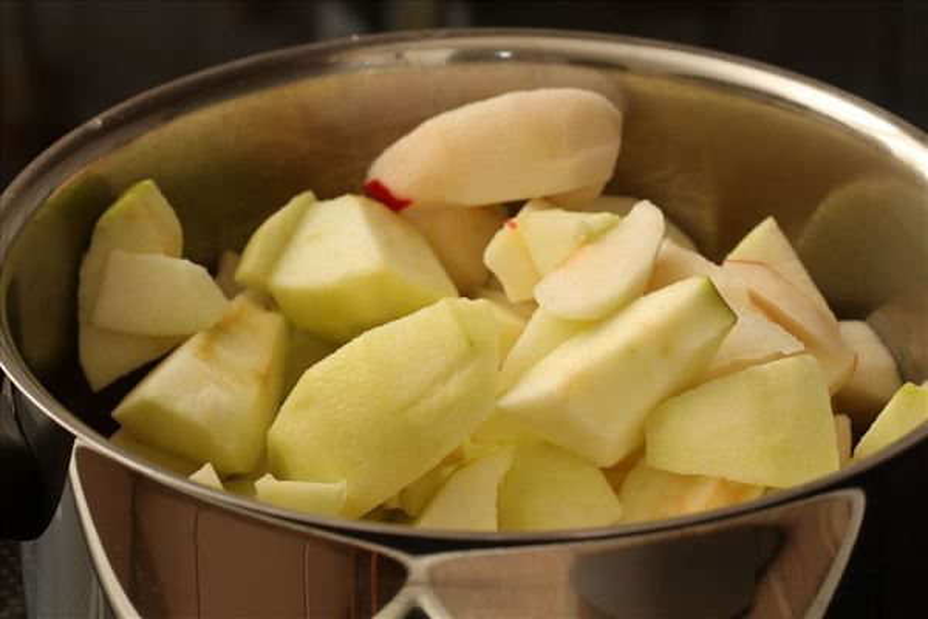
The surface at 341,497 and the surface at 464,205: which one is nearer to the camera? Use a full sentence. Answer: Measured from the camera, the closer of the surface at 341,497 and the surface at 464,205 is the surface at 341,497.
How far does the camera sit from the surface at 344,155, in inches? Use a full sentence. Answer: The camera is separated from the surface at 344,155 by 23.4 inches.
Between the green apple wedge located at 501,150 and the surface at 464,205, how far is it, in inches? Use a full sentence. Answer: The Euclidean distance from the surface at 464,205 to the green apple wedge located at 501,150 measures 0.7 inches.
How far is the green apple wedge located at 501,150 from me, looking through this camera, in inches? Use a full sentence. Answer: The camera is separated from the green apple wedge located at 501,150 by 22.0 inches.
how far away is the surface at 160,310 from the camera in this shot
I need it in inches. Use a full sentence. Answer: Seen from the camera, the surface at 160,310 lies at a depth of 21.2 inches.
What is the distance between the surface at 344,155 and the surface at 341,497, measured point to point, in inches? Use a full sentence. Answer: The Euclidean distance from the surface at 344,155 to the surface at 341,497 measures 5.7 inches.
